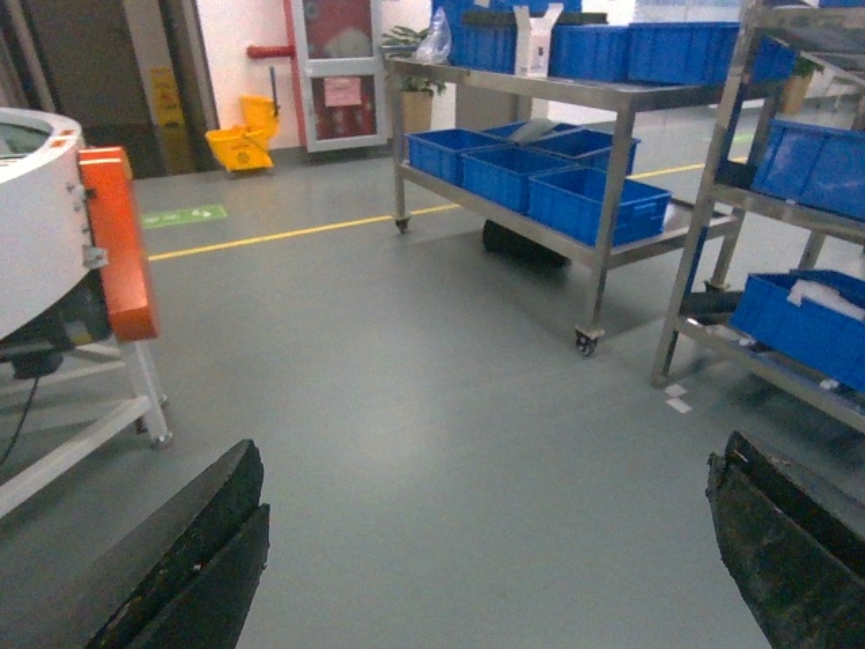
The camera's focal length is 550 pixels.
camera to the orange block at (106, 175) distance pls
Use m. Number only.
1.15

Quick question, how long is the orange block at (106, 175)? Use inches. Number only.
17

